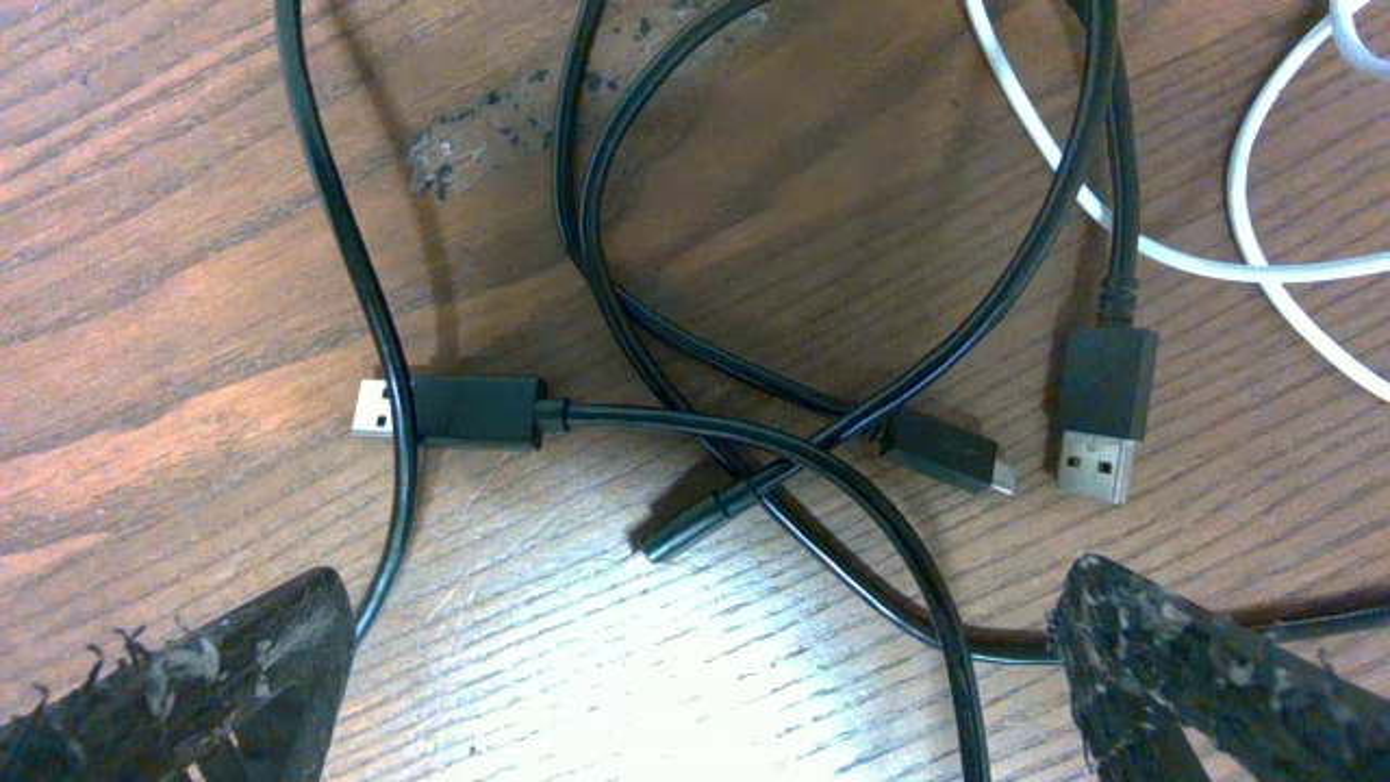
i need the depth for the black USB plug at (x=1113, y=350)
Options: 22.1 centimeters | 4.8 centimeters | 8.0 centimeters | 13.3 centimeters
13.3 centimeters
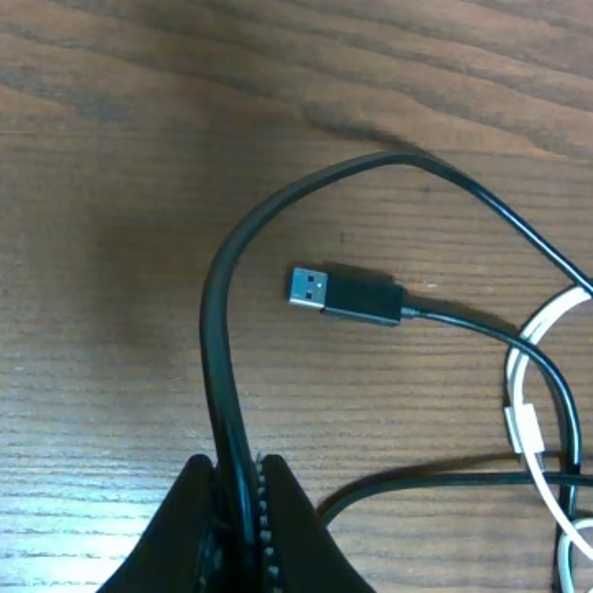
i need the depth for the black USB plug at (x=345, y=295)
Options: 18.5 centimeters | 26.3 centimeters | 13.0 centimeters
18.5 centimeters
